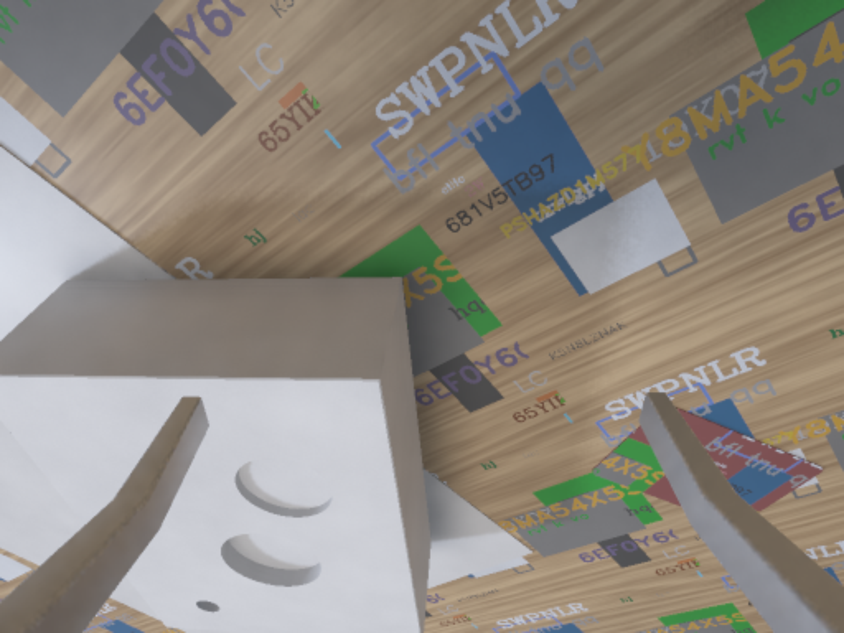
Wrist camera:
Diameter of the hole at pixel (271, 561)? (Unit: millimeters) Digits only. 42
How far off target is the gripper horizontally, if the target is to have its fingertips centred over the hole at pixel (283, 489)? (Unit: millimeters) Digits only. 93
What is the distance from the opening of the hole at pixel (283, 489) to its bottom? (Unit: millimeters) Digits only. 4
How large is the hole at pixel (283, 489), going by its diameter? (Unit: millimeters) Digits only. 35
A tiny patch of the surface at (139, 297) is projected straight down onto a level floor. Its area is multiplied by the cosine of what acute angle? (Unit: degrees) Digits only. 90
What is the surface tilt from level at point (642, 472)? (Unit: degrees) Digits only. 0
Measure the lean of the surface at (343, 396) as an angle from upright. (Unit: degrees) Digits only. 90
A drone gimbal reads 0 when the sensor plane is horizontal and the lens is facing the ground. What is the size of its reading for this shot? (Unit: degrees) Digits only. 38
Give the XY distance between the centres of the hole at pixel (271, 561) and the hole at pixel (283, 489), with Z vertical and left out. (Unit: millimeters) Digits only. 54
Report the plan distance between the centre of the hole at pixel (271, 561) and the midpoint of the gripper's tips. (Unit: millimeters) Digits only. 145
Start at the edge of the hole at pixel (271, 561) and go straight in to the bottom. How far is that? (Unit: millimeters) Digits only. 8
